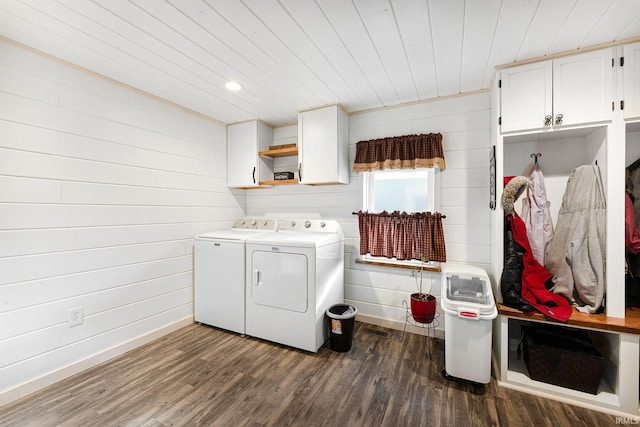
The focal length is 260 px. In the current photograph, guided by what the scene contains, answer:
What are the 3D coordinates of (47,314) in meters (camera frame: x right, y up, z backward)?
(-1.97, -0.73, -1.88)

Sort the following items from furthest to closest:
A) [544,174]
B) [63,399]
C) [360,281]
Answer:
[360,281] > [544,174] > [63,399]

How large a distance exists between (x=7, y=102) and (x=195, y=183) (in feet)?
4.81

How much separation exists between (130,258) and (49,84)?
4.74 ft

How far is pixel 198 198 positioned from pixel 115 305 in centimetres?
129

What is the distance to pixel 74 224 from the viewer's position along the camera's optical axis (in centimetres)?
201

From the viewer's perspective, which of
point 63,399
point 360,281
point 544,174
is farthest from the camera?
point 360,281

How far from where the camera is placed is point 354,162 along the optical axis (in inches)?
116

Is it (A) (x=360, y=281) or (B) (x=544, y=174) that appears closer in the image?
(B) (x=544, y=174)

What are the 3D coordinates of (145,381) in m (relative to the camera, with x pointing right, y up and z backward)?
(-1.32, -1.27, -1.96)

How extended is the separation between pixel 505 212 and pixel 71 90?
3.46 meters

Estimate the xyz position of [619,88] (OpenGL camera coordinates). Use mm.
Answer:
(1964, 820, -1705)

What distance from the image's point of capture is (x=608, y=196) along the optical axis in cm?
174

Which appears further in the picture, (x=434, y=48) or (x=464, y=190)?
(x=464, y=190)

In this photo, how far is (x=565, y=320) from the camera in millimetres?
1696

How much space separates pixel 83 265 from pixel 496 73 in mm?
3628

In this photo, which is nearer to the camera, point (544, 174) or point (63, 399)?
point (63, 399)

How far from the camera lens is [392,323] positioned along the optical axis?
281 centimetres

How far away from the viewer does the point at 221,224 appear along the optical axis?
3.31 m

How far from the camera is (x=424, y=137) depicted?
102 inches

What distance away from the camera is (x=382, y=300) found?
286 cm

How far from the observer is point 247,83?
2.29 m

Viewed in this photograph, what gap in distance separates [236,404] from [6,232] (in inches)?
74.3
